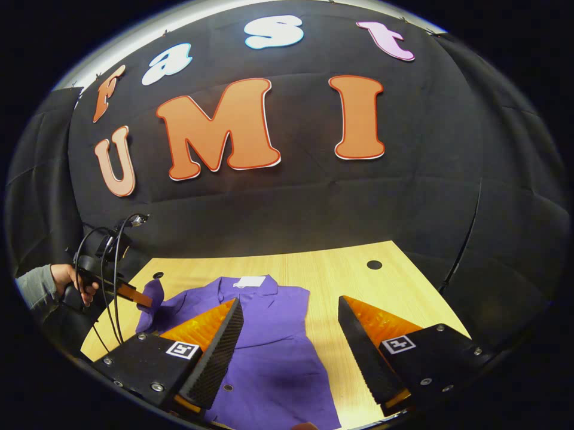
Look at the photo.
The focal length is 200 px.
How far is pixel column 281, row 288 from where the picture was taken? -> ~53.5 centimeters
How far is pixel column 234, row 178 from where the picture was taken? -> ~54.9 centimeters
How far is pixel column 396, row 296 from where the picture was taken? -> ~42.6 centimeters
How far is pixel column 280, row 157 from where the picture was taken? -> ~51.5 centimeters
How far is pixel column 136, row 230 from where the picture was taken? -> ~65.9 centimeters
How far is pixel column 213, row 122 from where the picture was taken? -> ~44.5 centimeters
